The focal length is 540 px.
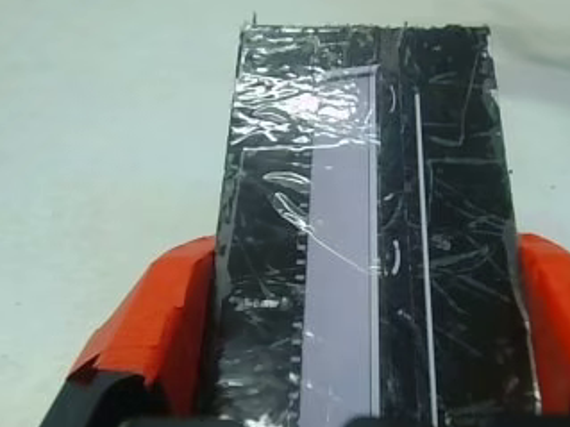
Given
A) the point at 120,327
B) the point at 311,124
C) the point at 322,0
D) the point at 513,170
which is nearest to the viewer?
the point at 120,327

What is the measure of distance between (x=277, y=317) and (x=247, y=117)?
0.198 feet

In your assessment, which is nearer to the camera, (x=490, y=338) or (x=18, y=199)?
(x=490, y=338)

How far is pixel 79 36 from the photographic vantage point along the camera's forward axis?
0.251m

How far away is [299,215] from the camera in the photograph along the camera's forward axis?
0.408ft

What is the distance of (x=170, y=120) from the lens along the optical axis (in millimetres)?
211

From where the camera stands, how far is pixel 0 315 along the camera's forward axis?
0.137 metres

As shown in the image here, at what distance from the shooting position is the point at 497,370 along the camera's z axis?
0.095 m

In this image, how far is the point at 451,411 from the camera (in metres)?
0.090

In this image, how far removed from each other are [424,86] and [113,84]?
0.128 metres

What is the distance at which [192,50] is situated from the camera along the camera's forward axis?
9.93 inches

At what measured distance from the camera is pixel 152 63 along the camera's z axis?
0.792 feet

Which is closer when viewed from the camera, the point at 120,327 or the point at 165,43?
the point at 120,327

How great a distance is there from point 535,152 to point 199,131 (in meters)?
0.136

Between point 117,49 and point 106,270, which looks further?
point 117,49

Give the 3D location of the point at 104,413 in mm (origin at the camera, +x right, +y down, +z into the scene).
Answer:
(-24, 27, 74)

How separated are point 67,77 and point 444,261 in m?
0.171

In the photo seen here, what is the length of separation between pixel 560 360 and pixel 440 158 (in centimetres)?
6.2

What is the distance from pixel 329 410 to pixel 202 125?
14.0 cm

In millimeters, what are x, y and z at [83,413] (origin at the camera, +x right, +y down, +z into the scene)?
(-26, 26, 72)

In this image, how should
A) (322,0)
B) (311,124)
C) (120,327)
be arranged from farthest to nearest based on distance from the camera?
1. (322,0)
2. (311,124)
3. (120,327)

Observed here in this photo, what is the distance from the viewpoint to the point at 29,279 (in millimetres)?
147

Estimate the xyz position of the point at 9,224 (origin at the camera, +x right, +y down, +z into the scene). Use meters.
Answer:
(-0.075, 0.004, 0.163)
